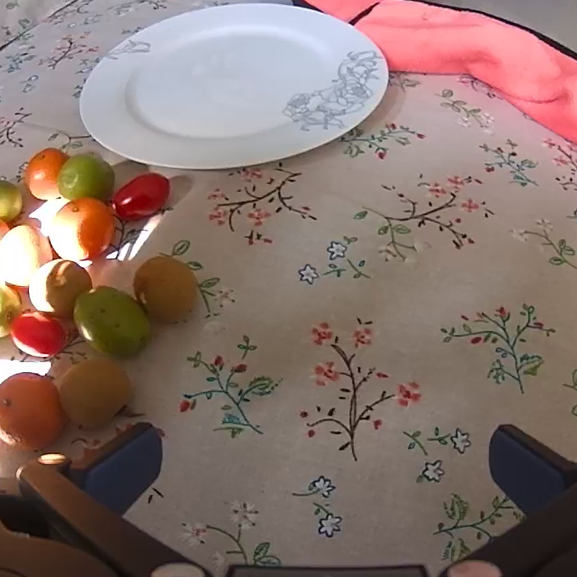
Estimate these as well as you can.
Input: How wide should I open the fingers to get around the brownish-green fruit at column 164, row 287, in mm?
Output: Probably around 26 millimeters.
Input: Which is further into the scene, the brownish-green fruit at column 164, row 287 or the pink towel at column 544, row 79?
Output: The farther one is the pink towel.
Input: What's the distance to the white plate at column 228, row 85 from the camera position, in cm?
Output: Estimated at 30.8 centimeters.
